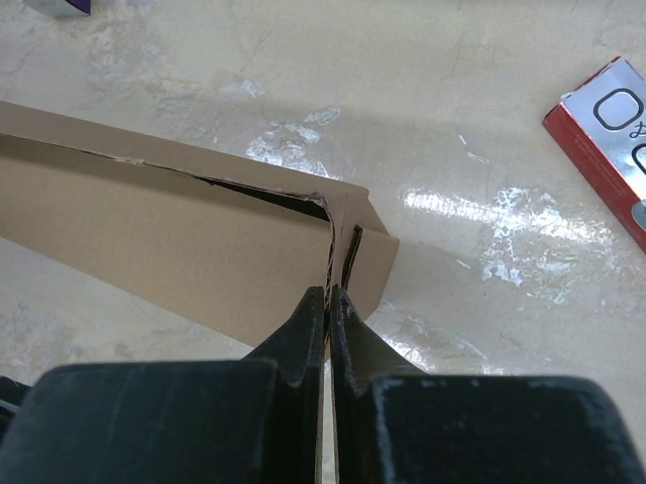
The axial distance from the jaws to the paper box at (598, 121) is 0.14 meters.
Seen from the wrist camera, the paper box at (598, 121) is offset from the fingertips by 0.17 meters right.
